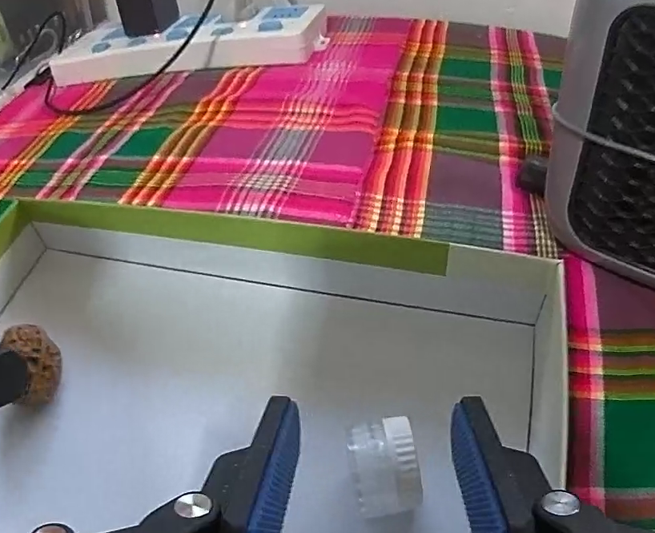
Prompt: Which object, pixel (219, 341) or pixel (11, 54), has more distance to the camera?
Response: pixel (11, 54)

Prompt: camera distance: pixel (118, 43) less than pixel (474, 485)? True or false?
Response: false

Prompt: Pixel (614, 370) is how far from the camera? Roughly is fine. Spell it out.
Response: fifteen centimetres

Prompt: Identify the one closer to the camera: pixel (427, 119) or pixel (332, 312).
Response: pixel (332, 312)

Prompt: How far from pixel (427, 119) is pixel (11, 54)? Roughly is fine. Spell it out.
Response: forty-seven centimetres

